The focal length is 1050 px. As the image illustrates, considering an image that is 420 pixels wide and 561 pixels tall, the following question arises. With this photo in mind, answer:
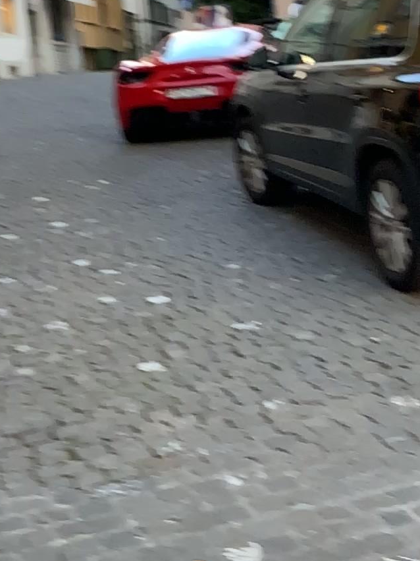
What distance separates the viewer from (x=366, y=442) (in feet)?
11.5

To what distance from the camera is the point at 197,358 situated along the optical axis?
4.48 meters

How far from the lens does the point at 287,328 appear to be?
4.79m

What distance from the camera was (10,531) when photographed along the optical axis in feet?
9.84

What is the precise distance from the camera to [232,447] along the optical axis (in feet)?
11.6

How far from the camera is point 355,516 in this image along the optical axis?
300 centimetres
